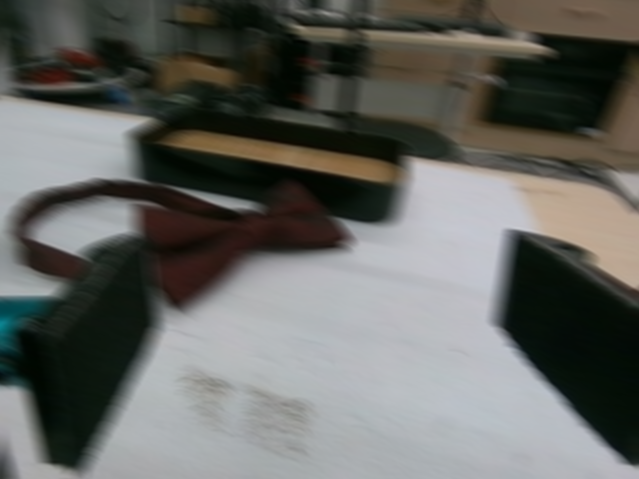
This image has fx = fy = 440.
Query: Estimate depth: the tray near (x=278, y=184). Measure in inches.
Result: 11.5 inches
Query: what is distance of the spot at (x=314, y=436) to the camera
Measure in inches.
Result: 6.1 inches
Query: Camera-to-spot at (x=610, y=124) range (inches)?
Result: 91.6 inches
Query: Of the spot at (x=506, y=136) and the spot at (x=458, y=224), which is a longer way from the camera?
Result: the spot at (x=506, y=136)
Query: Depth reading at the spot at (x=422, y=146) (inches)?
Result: 45.3 inches
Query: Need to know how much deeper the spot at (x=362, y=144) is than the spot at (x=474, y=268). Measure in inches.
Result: 4.1 inches
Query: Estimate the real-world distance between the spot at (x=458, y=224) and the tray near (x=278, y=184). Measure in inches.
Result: 5.0 inches
